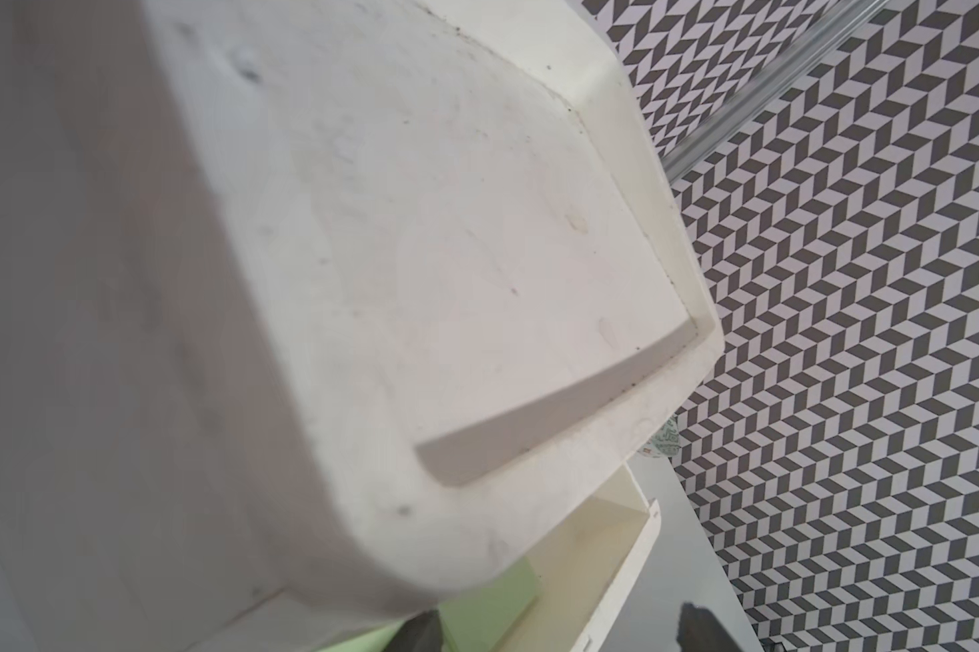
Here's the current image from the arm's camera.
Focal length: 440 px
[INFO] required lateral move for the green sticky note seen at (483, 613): left
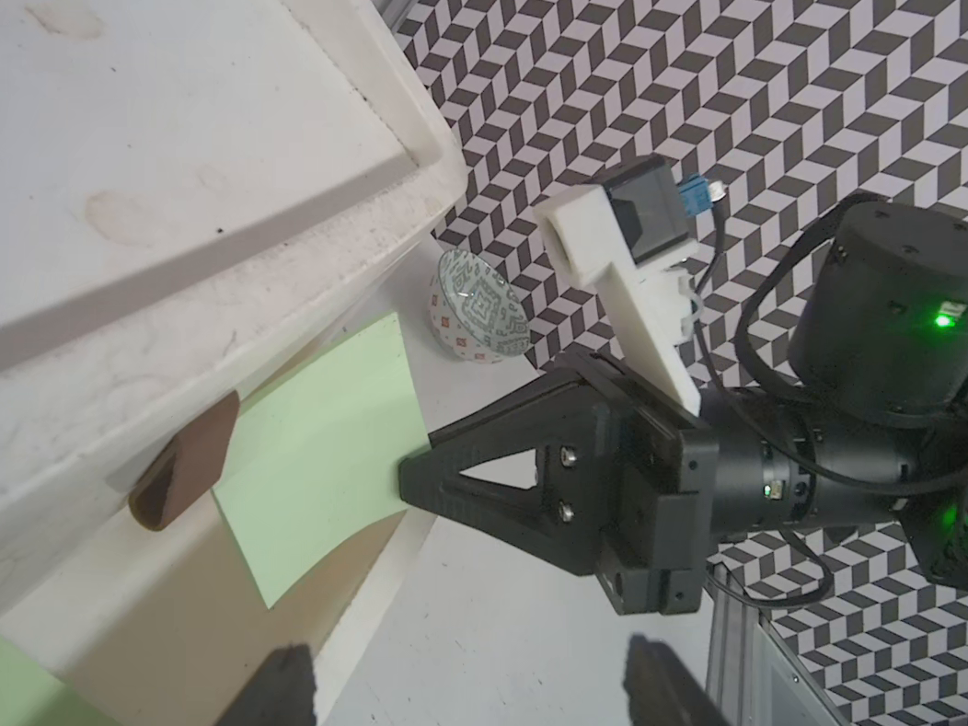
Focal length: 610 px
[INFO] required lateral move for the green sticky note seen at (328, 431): left
